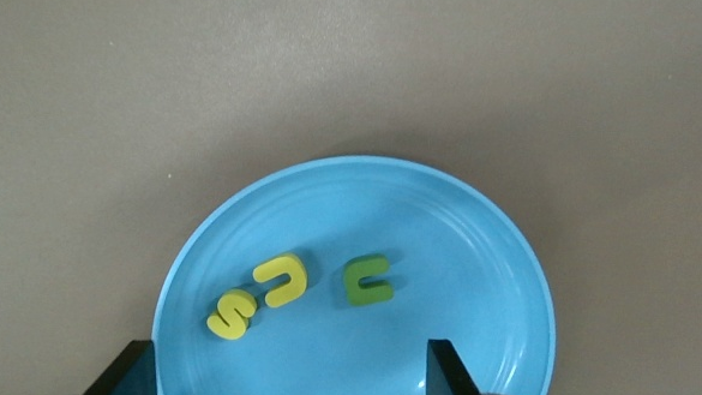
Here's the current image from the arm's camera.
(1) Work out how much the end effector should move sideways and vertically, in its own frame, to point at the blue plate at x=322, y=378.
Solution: 1.0 centimetres to the right; 5.3 centimetres down
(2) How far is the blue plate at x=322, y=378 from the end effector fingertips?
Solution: around 9.4 centimetres
